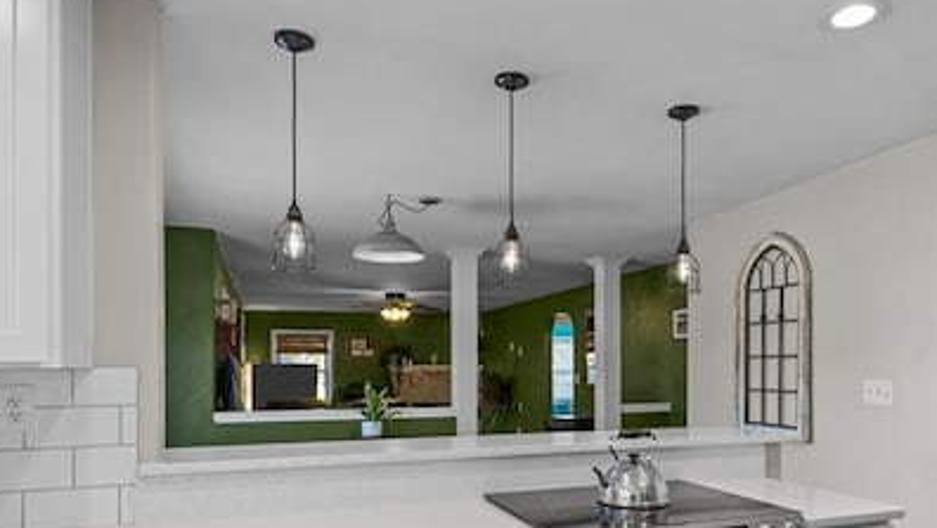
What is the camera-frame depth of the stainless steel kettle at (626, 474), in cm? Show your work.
Edges: (632, 430), (632, 510)
Physical span across the line of sight ≈ 23.2 cm
Apparent span = 510 - 430 = 80 px
Focal length ≈ 730 px
Distance = focal length * physical span / apparent span = 730 * 23.2 / 80 = 211.7 cm
